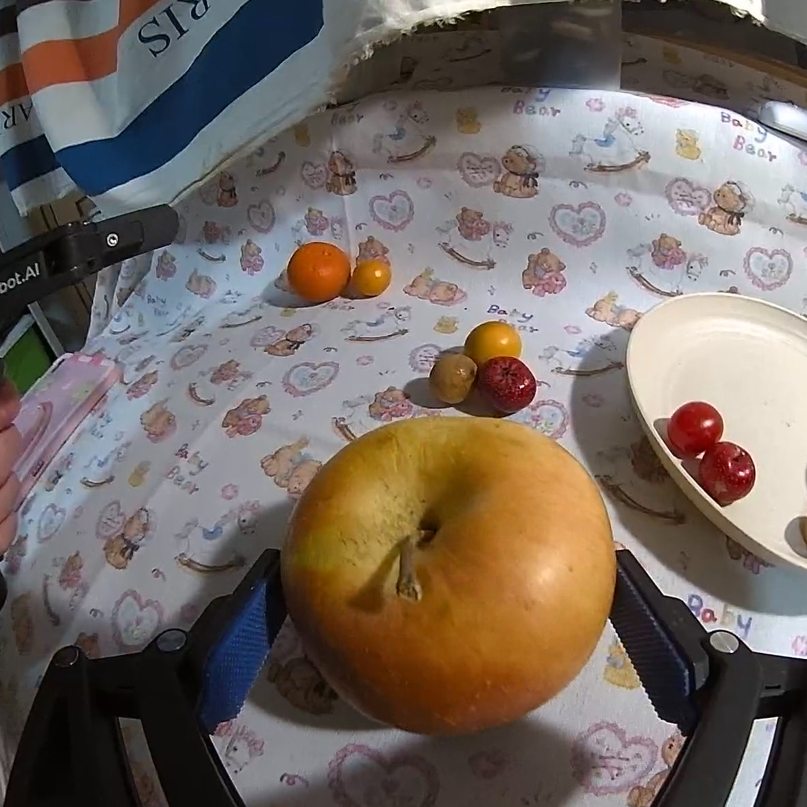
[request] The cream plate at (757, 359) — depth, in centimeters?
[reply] 20.1 cm
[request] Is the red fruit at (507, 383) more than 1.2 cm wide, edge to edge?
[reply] Yes
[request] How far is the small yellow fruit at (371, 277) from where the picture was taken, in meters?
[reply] 0.287 m
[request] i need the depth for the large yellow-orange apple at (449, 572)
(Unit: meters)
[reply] 0.075 m
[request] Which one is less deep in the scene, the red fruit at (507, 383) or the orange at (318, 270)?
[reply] The red fruit
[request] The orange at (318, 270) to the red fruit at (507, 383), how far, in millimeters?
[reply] 179 mm
